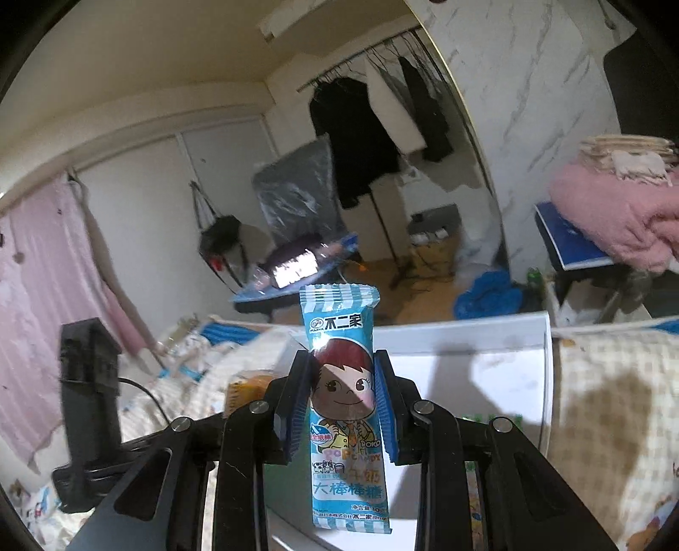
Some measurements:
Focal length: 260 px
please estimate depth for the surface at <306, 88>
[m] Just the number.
1.32

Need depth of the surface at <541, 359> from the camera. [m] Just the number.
0.14

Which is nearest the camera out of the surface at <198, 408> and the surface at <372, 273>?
surface at <198, 408>

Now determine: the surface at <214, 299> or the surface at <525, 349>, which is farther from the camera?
surface at <214, 299>

